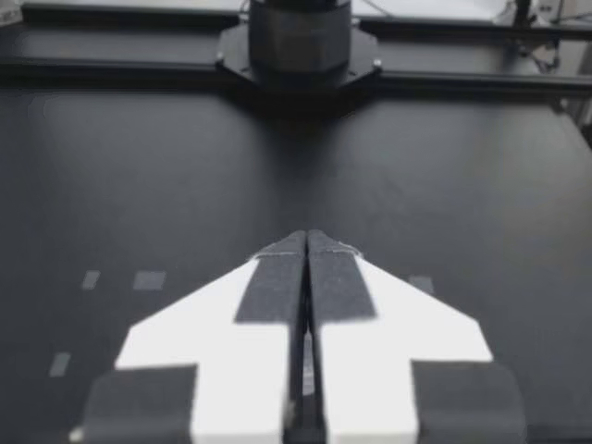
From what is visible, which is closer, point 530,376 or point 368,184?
point 530,376

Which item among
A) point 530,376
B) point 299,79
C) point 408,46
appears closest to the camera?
point 530,376

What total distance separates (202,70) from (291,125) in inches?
5.71

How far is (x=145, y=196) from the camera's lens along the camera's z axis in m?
0.55

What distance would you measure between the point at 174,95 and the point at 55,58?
162mm

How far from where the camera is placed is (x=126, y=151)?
1.979ft

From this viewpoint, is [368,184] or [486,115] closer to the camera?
[368,184]

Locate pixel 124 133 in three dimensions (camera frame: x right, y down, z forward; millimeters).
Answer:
(-202, -91, 627)

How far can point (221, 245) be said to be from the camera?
1.647 feet

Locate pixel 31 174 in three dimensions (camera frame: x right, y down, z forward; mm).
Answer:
(-272, -43, 568)

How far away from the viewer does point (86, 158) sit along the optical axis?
23.25 inches

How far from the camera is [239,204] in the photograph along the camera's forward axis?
543mm

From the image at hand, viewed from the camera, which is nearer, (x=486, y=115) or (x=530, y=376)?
(x=530, y=376)

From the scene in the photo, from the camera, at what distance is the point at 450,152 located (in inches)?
24.41

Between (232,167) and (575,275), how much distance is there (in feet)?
1.08

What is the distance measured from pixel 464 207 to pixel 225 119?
28.0 cm

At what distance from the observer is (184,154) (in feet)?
1.98

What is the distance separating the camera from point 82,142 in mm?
611

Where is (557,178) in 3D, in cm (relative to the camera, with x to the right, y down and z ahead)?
(24.3, -4.1, 59.1)

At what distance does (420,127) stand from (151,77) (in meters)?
0.33

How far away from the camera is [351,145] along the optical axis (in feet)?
2.05

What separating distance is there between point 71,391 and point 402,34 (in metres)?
0.66

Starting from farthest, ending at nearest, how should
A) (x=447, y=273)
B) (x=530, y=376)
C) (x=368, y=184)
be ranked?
(x=368, y=184) > (x=447, y=273) > (x=530, y=376)
